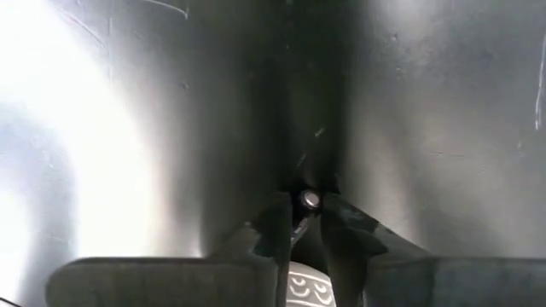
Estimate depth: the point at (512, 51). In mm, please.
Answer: Maybe 70 millimetres.
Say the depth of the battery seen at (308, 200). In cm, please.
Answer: I'd estimate 9.8 centimetres.
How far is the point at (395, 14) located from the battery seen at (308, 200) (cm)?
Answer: Estimated: 6.2 centimetres.
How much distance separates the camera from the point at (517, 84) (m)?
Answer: The point at (517, 84) sits about 0.074 metres away.
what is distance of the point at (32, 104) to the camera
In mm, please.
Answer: The point at (32, 104) sits about 92 millimetres away.
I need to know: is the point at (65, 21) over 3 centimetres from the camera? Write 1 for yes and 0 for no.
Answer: 1
